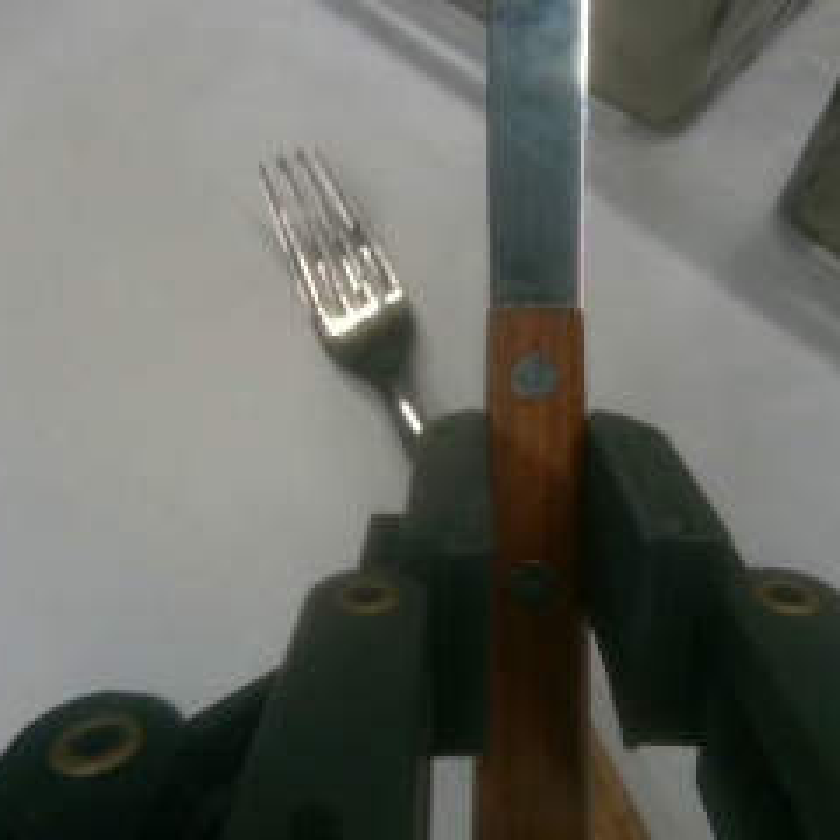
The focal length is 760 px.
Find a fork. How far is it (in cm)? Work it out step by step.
Pixel: (334, 267)
Edges: (308, 318), (396, 274)
Span in the image = √((396 - 308)² + (318 - 274)²) = 98 px
True span ≈ 2.5 cm
Depth = focal length · true span / span in the image = 760 · 2.5 / 98 = 19.4 cm
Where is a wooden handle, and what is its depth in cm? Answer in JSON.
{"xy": [533, 460], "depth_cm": 8.7}
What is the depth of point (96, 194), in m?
0.21
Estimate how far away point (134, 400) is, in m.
0.19
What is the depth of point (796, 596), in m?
0.07
